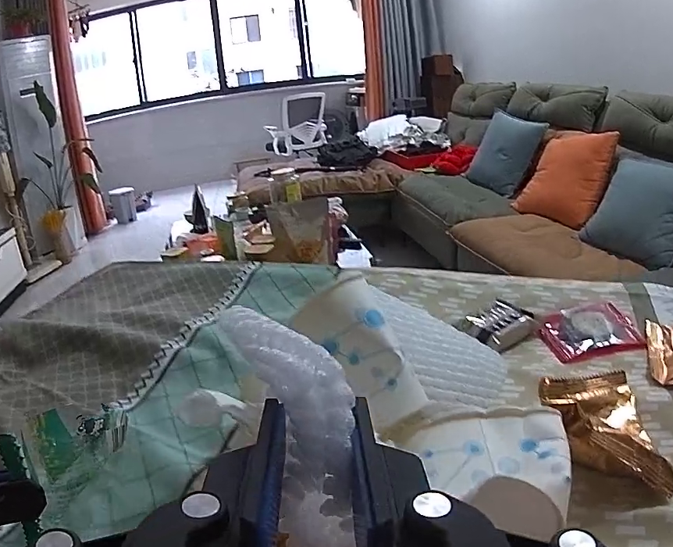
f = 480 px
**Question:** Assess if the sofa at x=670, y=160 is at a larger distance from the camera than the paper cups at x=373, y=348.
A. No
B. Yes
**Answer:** B

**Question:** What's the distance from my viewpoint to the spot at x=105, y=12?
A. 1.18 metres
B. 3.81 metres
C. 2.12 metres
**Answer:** B

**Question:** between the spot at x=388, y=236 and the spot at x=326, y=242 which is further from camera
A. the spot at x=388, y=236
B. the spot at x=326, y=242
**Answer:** A

